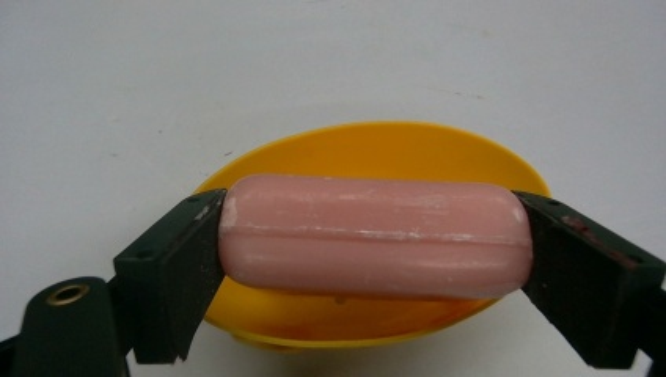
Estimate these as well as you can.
depth reading for the spot at <241, 63> (cm): 22.4
the spot at <214, 270> distance from the spot at <379, 267> (cm): 3.9
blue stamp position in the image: Can't see any blue stamp
